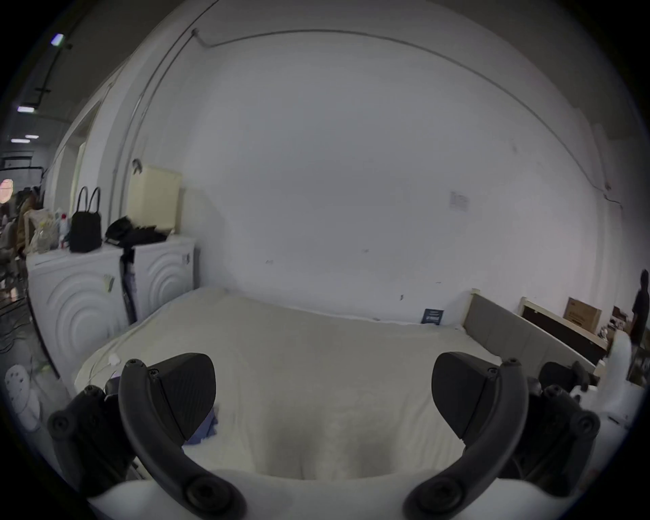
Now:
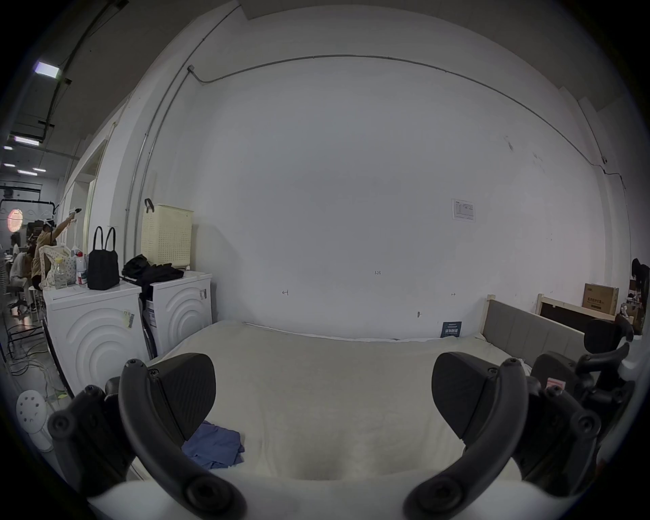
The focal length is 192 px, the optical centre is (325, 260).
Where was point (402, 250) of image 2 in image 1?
[392, 231]
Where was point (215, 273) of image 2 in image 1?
[200, 237]
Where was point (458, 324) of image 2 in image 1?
[440, 313]
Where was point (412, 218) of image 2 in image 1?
[407, 201]
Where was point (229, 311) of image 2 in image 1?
[211, 278]
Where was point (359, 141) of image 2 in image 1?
[362, 117]
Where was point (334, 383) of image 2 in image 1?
[312, 358]
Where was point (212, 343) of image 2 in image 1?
[193, 310]
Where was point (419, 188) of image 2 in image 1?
[418, 171]
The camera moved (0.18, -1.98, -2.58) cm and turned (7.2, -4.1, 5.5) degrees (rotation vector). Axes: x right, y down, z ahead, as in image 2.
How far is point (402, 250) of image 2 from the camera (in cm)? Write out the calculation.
In image 1: (392, 231)
Lens distortion: small
Without the rotation = (392, 231) rotated by (-7.2, 4.1, -5.5) degrees = (405, 248)
Disparity in x = 405 − 402 = 3 px, too small to triangulate
Depth by eye ≈ 127.0 cm
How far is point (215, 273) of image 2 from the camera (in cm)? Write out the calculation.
In image 1: (200, 237)
Lens distortion: too large to triangulate
Depth by eye ≈ 144.7 cm
